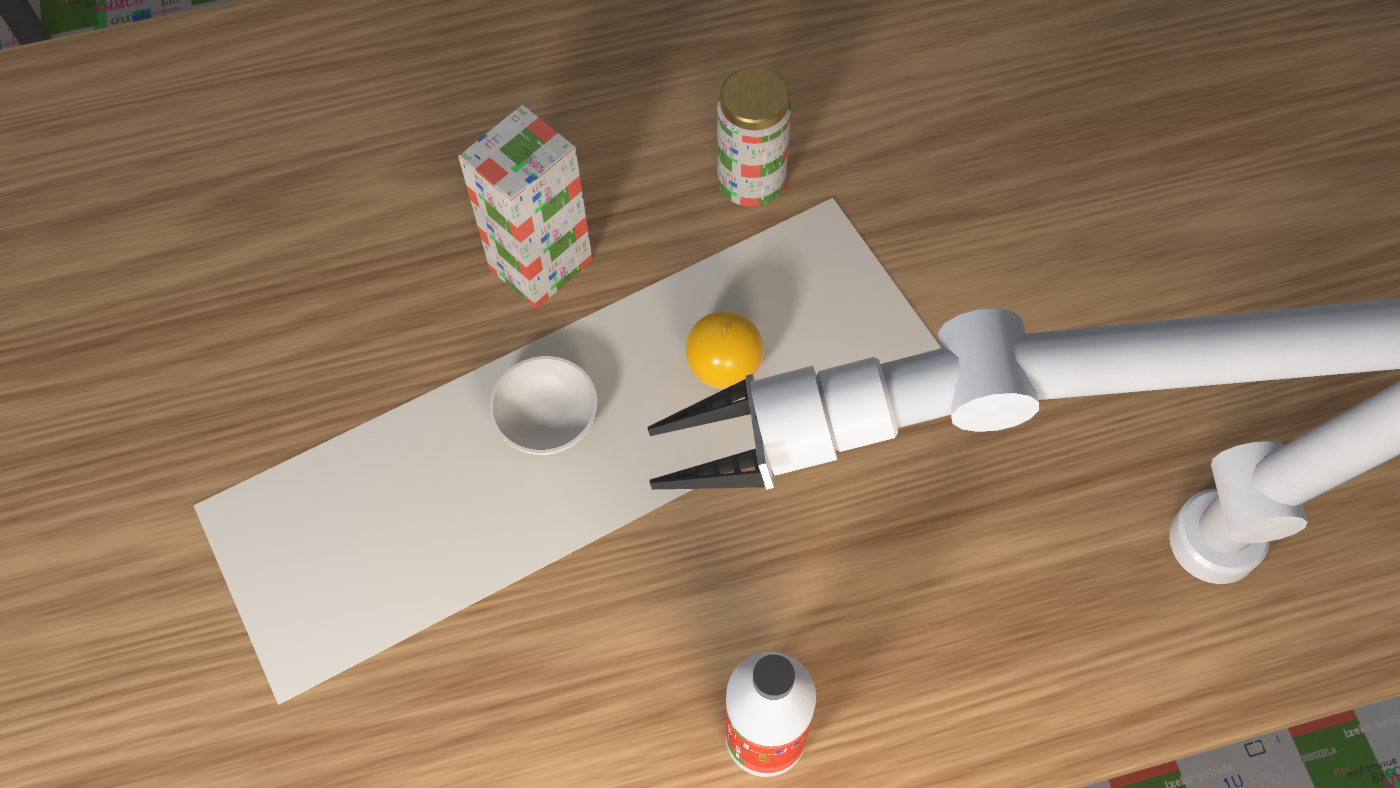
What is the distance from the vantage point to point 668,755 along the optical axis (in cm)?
116.8

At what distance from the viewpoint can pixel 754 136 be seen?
130.0 centimetres

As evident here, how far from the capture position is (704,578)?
1.24 metres

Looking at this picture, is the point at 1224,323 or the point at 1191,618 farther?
the point at 1191,618

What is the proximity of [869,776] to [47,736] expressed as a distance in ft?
2.26

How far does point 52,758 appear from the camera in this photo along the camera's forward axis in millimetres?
1173

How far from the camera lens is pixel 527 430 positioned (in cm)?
129.6

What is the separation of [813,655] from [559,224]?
44.8 cm

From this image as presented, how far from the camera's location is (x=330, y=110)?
1.47 m

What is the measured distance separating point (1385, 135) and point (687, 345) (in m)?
0.76

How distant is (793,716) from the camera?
103.2 cm

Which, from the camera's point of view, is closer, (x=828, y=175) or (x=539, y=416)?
(x=539, y=416)

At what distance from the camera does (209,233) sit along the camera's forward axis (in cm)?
140.3

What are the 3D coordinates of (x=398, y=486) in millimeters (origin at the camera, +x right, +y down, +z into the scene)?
(-274, 84, 1277)

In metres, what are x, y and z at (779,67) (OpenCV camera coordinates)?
(0.084, -0.345, 1.487)

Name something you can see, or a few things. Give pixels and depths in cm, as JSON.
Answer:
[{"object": "bowl", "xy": [543, 405], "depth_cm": 130.7}, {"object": "bottle", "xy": [768, 713], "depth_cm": 102.4}]

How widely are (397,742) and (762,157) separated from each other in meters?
0.62

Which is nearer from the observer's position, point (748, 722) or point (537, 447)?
point (748, 722)
